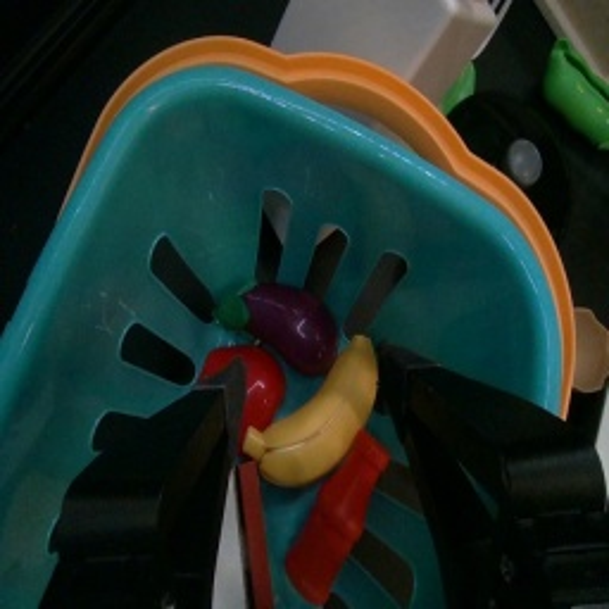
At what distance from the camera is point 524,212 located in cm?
14.8
